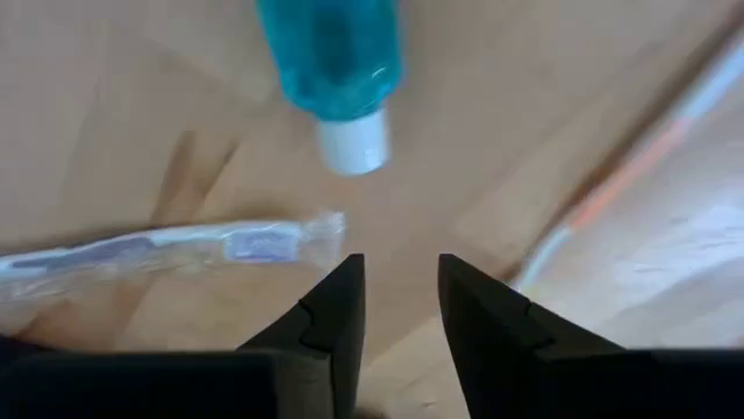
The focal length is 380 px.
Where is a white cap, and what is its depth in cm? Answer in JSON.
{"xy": [355, 149], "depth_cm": 12.5}
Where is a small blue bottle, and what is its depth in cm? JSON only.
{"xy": [334, 41], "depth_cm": 10.8}
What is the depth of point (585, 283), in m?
0.206
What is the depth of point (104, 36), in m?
0.115
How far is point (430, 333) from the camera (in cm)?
23.2
